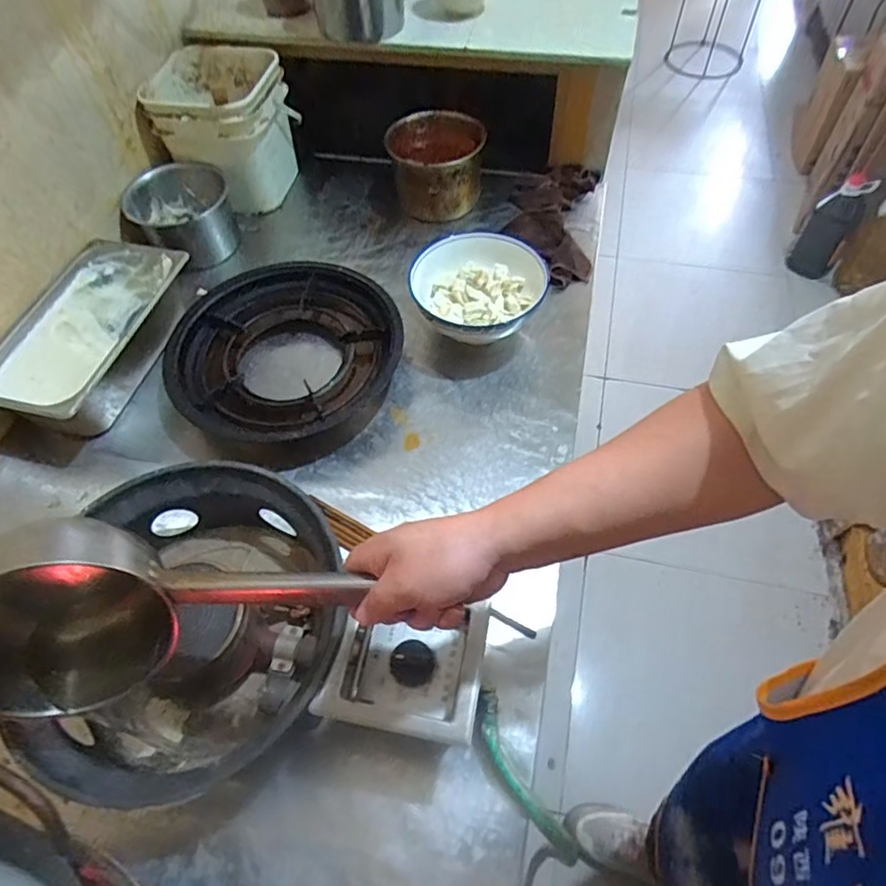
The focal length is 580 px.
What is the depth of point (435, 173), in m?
0.992
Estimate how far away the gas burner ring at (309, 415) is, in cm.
84.3
